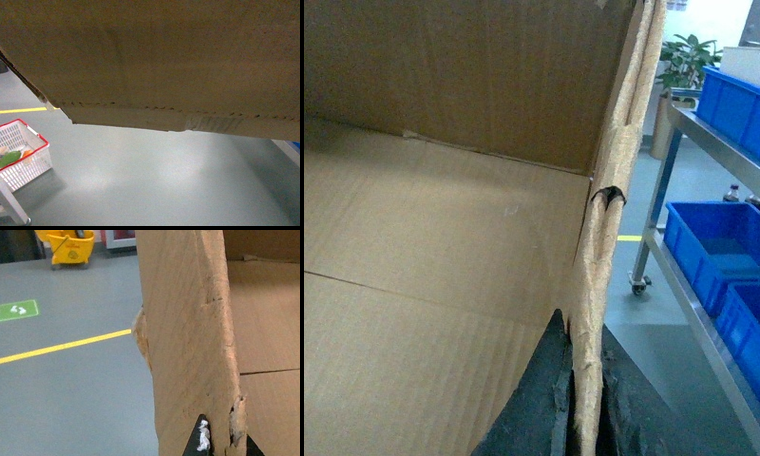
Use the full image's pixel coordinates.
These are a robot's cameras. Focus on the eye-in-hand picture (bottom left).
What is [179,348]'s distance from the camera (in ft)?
0.421

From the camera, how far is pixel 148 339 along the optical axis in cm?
23.3

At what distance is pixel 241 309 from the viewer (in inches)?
12.54

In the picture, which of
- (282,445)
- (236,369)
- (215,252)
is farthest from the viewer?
(282,445)

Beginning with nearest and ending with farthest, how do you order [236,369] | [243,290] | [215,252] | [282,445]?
1. [236,369]
2. [215,252]
3. [282,445]
4. [243,290]

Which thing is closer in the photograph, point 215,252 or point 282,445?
point 215,252

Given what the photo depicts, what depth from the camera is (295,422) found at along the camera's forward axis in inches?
10.49

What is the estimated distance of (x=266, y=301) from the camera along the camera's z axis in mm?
329

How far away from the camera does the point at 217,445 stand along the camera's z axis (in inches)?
3.16

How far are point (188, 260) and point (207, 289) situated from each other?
0.019 m

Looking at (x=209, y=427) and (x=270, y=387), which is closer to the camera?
(x=209, y=427)

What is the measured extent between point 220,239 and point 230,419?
0.181 feet

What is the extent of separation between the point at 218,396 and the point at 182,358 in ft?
0.141

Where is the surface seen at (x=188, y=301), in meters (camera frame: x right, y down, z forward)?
(0.014, -0.015, 0.109)

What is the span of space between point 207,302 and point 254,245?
0.273 m

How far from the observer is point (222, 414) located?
0.079m

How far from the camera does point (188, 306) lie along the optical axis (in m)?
0.109

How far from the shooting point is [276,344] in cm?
30.4

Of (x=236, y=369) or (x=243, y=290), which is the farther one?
(x=243, y=290)

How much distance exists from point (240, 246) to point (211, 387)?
282 millimetres

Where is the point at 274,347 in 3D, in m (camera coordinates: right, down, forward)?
(0.128, 0.005, 0.303)

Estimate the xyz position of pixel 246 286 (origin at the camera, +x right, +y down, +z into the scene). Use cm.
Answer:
(10.7, -6.3, 33.5)

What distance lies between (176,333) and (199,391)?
4.0 cm
